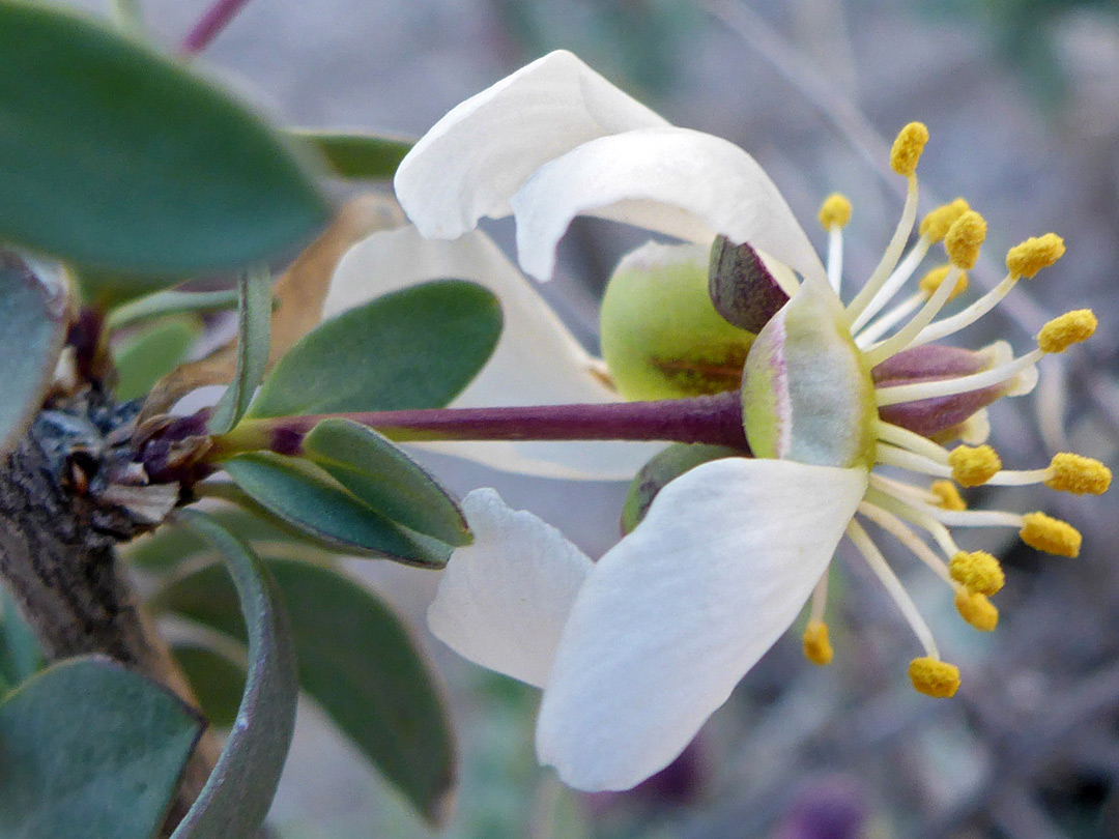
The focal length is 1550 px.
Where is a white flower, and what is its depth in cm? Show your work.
Location: (794, 410)
Opposite edges: (687, 131), (749, 668)
Apparent size = √((749 - 687)² + (668 - 131)²) = 541 px
Real size ≈ 1.6 cm
Depth = focal length · real size / apparent size = 1550 · 1.6 / 541 = 4.6 cm
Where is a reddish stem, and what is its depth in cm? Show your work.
Location: (550, 421)
Opposite edges: (265, 421), (739, 421)
Apparent size = 739 - 265 = 474 px
Real size ≈ 1.5 cm
Depth = focal length · real size / apparent size = 1550 · 1.5 / 474 = 4.9 cm
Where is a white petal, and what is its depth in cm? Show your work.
Location: (686, 612)
Opposite edges: (556, 767), (809, 466)
Apparent size = √((809 - 556)² + (767 - 466)²) = 393 px
Real size ≈ 1.1 cm
Depth = focal length · real size / apparent size = 1550 · 1.1 / 393 = 4.3 cm
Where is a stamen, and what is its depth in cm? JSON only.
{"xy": [906, 225], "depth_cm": 5.3}
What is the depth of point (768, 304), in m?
0.050
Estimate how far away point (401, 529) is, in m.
0.047
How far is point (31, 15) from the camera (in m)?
0.034
